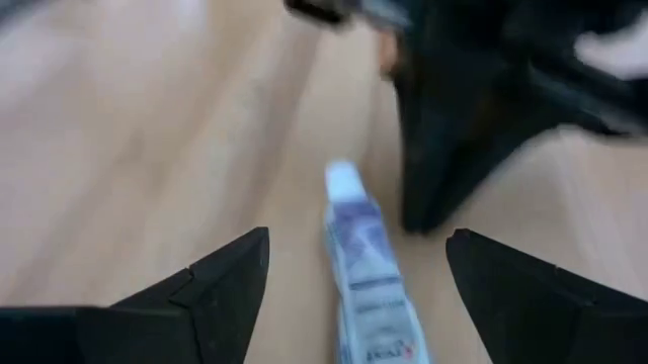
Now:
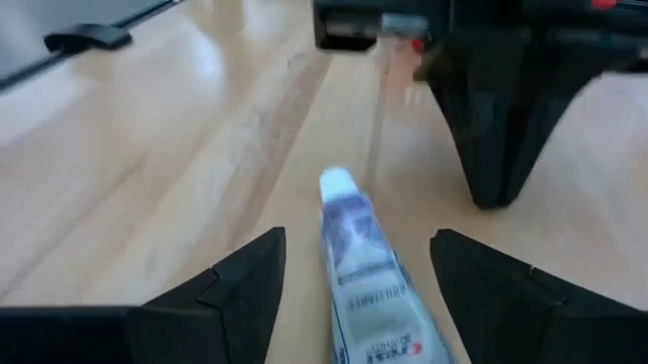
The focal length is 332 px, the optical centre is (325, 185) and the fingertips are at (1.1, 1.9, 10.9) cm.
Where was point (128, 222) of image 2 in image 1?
[134, 215]
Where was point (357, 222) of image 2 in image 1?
[370, 232]
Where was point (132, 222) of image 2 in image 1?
[138, 215]
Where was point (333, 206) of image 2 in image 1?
[344, 210]
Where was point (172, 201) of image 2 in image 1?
[174, 192]
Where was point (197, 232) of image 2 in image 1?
[200, 227]
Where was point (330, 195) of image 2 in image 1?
[339, 195]
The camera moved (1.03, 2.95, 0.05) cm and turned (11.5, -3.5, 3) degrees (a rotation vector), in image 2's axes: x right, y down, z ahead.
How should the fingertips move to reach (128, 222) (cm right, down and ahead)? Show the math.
In image 1: (134, 215)
Lens distortion: small
Corrected for the turn = (134, 215) rotated by (-11.5, 3.5, -3) degrees = (156, 292)
Shift in y = 292 - 222 = 70 px
Pixels from centre = 292 - 185 = 107 px
Depth = (focal length * move down - pixels from centre * move ahead) / shift = (332 * 2.95 - 107 * 0.05) / 70 = (979.4 - 5.35) / 70 = 974.05 / 70 = 13.9 cm
Right of the camera: about -8.4 cm
Down from the camera: about 1.6 cm
Offset = (right, down, depth) - fingertips = (-8.4, 1.6, 13.9) - (1.1, 1.9, 10.9) = (-9.5, -0.3, 3.0) cm
Between the fingers? no
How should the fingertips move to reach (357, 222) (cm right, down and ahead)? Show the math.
In image 1: (370, 232)
Lens distortion: small
Corrected for the turn = (370, 232) rotated by (-11.5, 3.5, -3) degrees = (398, 301)
Shift in y = 301 - 222 = 79 px
Pixels from centre = 301 - 185 = 116 px
Depth = (focal length * move down - pixels from centre * move ahead) / shift = (332 * 2.95 - 116 * 0.05) / 79 = (979.4 - 5.8) / 79 = 973.6 / 79 = 12.3 cm
Right of the camera = (x - centre x) * depth / focal length = (357 - 325) * 12.3 / 332 = 1.2 cm
Down from the camera = (y - centre y) * depth / focal length = (222 - 185) * 12.3 / 332 = 1.4 cm
Offset = (right, down, depth) - fingertips = (1.2, 1.4, 12.3) - (1.1, 1.9, 10.9) = (0.1, -0.5, 1.4) cm
Between the fingers? maybe
